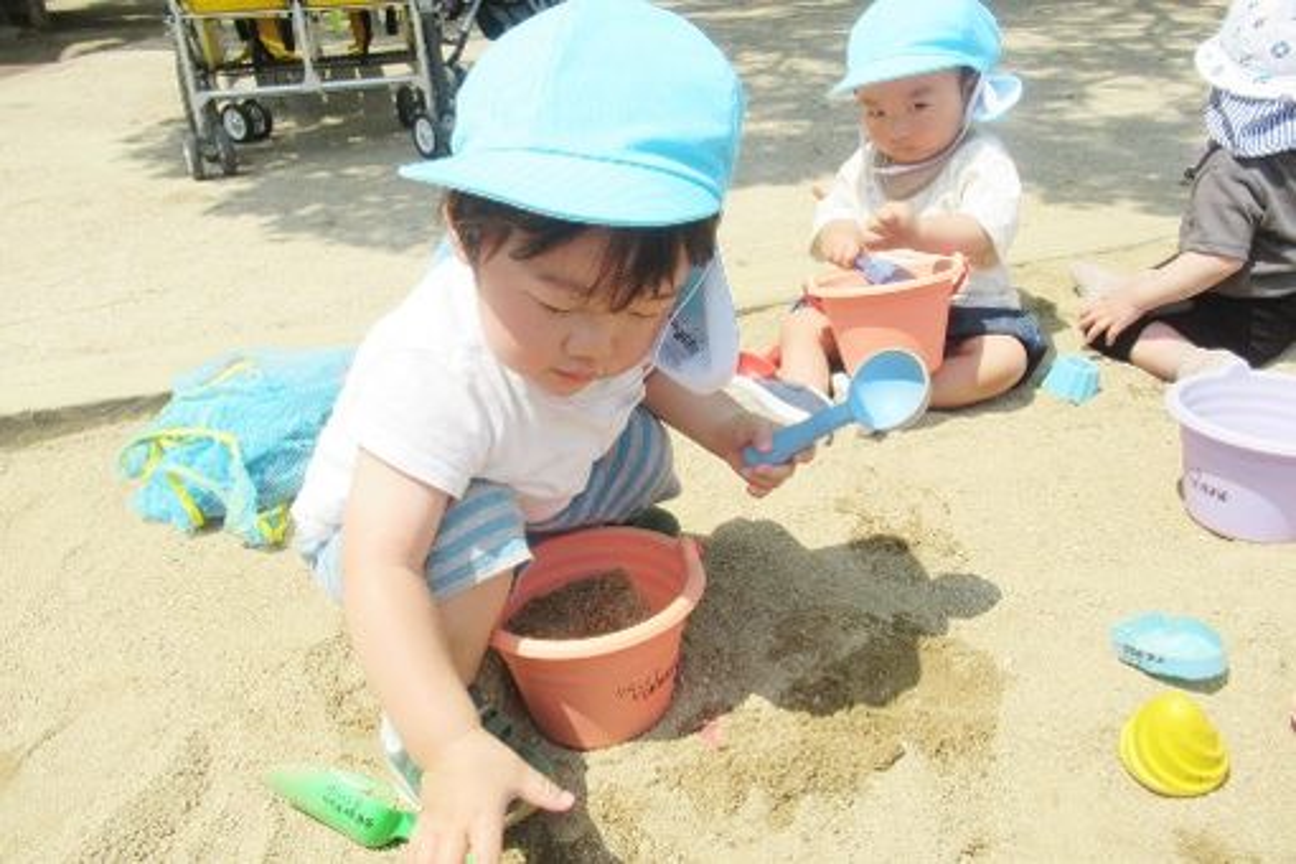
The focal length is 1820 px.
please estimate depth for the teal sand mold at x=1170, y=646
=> around 1.50m
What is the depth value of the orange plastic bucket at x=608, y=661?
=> around 1.37m
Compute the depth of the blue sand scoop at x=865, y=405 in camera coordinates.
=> around 1.49m
